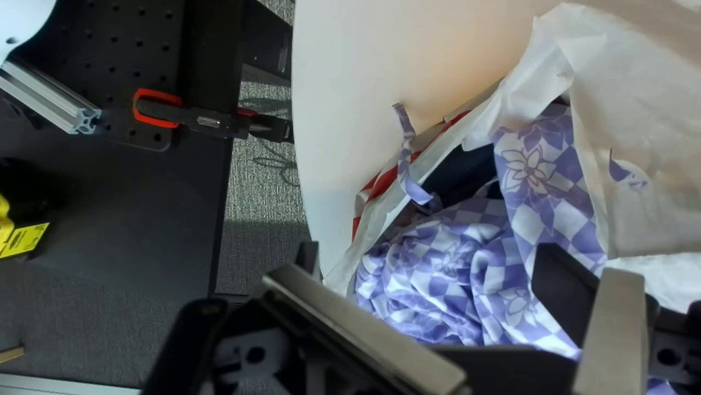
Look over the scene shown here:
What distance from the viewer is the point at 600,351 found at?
0.085 m

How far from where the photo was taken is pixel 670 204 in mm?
156

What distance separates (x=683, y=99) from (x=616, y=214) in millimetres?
49

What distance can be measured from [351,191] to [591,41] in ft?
0.658

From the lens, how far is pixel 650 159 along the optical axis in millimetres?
160

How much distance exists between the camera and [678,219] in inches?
6.08

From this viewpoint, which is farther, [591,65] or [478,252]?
[478,252]

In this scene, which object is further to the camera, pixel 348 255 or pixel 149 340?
pixel 149 340

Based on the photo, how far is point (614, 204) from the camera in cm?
16.6

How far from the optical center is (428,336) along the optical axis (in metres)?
0.247

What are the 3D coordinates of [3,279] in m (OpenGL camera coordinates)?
(-1.213, -0.276, -1.398)

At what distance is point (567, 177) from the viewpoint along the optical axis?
20.4 centimetres

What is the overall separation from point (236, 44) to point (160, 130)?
10.0 cm

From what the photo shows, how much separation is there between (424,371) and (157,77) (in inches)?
13.84

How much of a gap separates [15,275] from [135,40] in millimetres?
1483

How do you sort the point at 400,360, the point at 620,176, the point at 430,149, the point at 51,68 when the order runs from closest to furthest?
the point at 400,360
the point at 620,176
the point at 430,149
the point at 51,68

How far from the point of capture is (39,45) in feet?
1.185

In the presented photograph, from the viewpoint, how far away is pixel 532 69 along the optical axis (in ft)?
0.633

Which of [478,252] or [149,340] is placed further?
[149,340]

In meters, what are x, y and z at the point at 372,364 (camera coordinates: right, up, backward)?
(0.004, -0.032, -0.079)

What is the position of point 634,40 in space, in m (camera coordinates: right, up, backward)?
(0.114, 0.065, -0.163)

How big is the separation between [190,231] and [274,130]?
12.4cm

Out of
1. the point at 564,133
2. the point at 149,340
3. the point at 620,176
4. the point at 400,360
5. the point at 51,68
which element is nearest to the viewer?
the point at 400,360
